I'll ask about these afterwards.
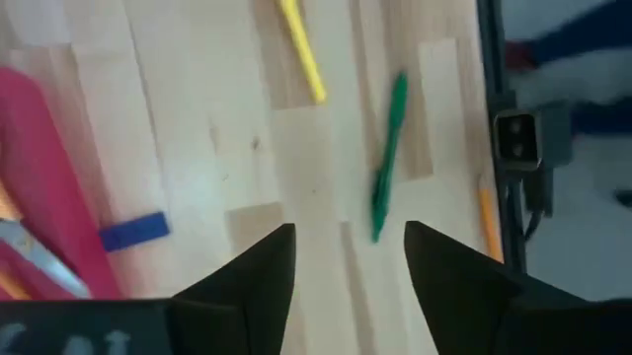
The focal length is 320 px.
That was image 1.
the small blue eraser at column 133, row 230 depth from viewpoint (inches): 9.8
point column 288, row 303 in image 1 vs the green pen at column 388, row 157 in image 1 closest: point column 288, row 303 in image 1
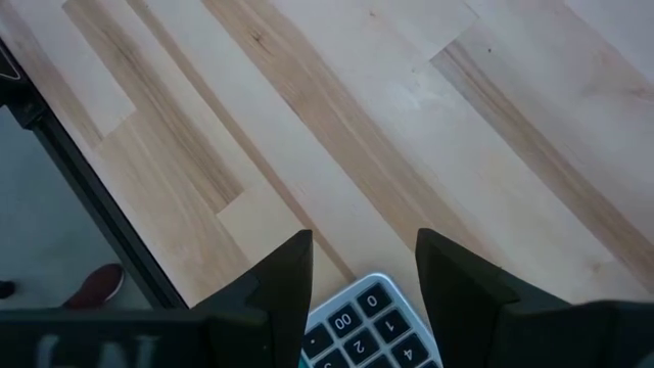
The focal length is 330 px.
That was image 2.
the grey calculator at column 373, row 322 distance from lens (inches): 7.6
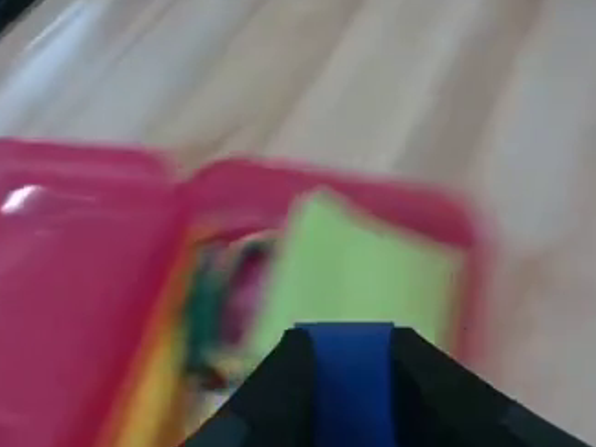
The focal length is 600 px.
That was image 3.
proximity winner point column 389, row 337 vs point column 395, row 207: point column 389, row 337
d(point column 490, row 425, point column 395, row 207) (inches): 7.9
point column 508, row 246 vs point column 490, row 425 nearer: point column 490, row 425
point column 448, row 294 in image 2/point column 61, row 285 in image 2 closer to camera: point column 448, row 294 in image 2
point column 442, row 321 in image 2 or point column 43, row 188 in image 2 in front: point column 442, row 321 in image 2
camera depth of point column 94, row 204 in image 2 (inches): 9.4
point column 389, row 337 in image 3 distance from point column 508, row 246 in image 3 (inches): 7.7
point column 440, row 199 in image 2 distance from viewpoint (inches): 8.3
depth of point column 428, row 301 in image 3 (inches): 9.8
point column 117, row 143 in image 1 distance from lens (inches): 9.7
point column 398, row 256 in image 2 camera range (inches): 8.3
